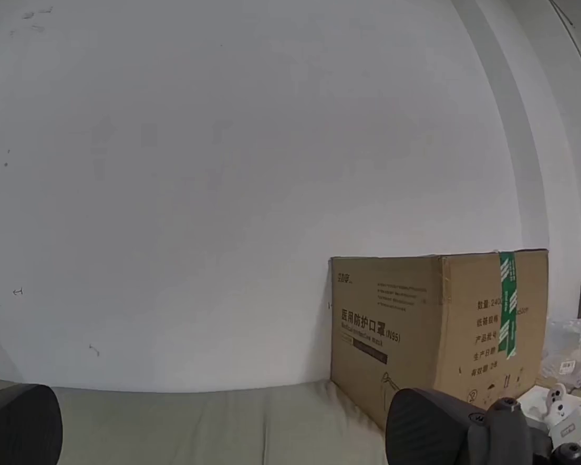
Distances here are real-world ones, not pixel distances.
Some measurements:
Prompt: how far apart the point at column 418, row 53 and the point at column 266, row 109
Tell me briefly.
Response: Approximately 1039 mm.

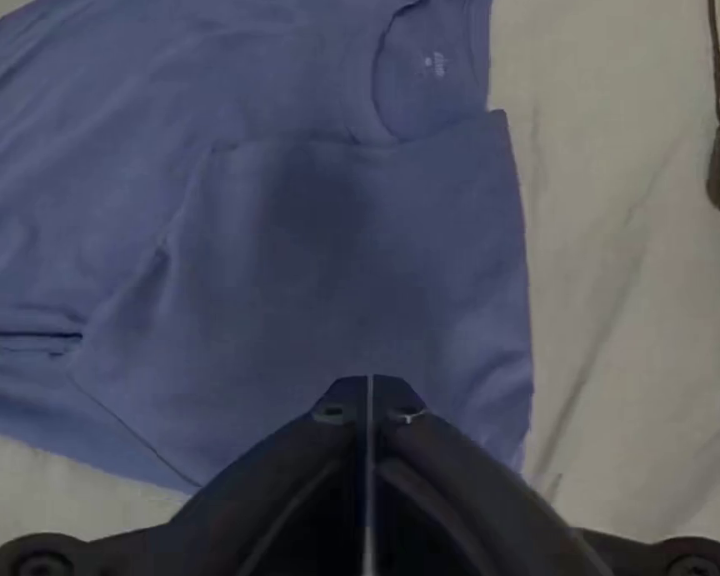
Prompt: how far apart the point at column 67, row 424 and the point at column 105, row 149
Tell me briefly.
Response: Approximately 177 mm.

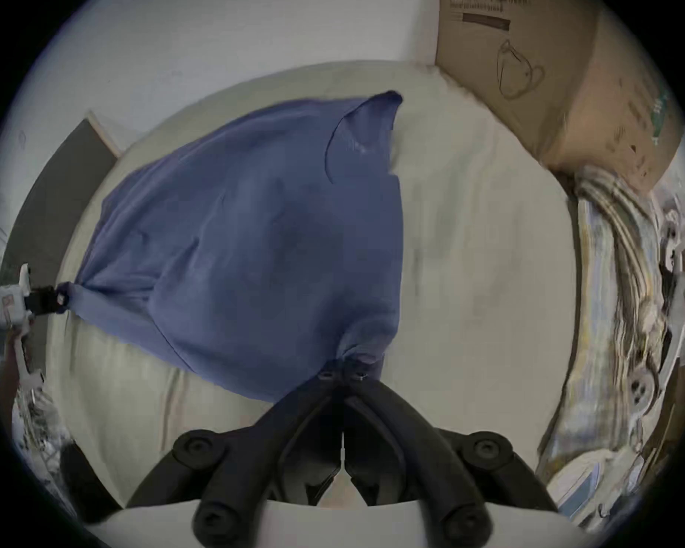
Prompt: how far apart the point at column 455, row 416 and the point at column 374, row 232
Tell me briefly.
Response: Approximately 143 mm.

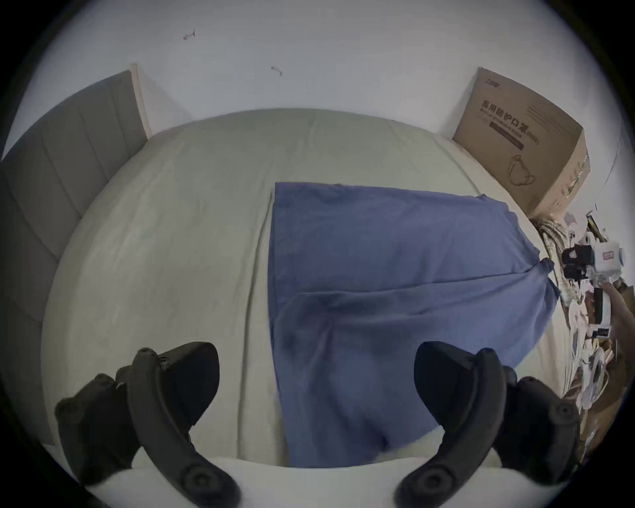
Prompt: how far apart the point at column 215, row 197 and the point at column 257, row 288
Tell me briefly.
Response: Approximately 171 mm.

